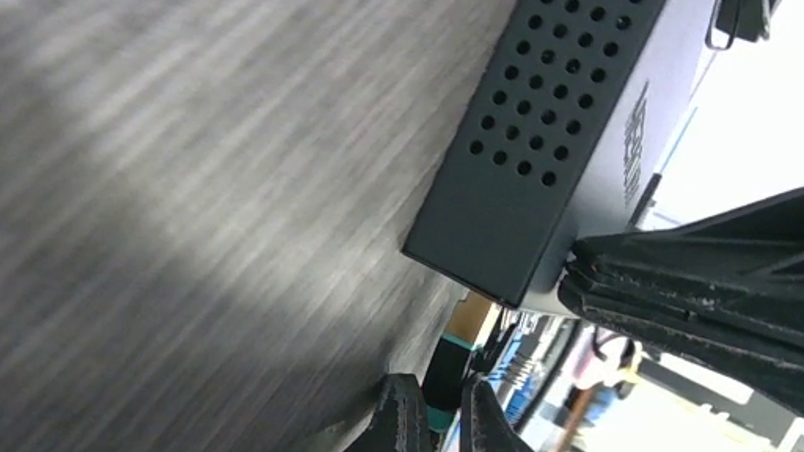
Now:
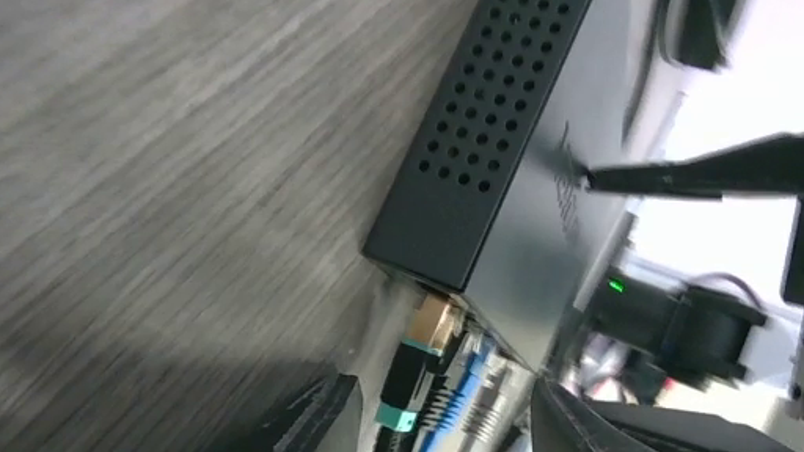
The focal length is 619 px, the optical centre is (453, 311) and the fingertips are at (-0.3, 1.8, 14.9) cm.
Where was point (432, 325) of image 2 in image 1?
[477, 324]
